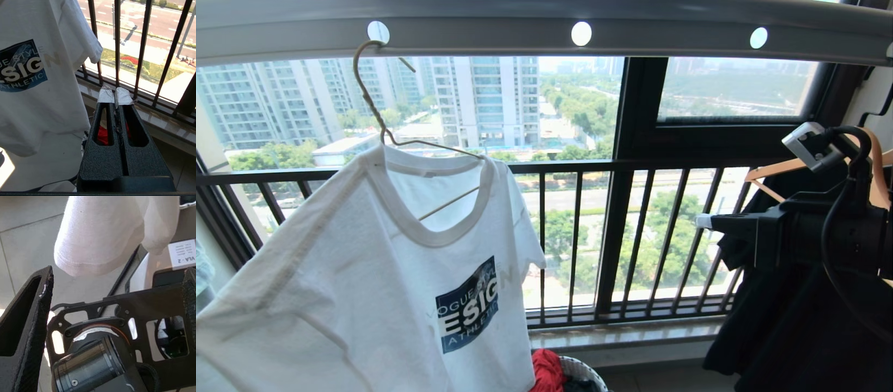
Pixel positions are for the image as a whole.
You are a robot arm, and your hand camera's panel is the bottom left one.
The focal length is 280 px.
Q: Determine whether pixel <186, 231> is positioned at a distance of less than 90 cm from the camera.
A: No
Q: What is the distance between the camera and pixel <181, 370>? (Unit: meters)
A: About 0.426 m
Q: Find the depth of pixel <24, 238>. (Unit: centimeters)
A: About 127.7 cm
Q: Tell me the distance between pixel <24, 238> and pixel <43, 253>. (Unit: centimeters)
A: About 11.4 cm
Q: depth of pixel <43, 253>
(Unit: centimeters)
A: About 126.7 cm
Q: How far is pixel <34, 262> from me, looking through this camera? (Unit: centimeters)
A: About 126.6 cm
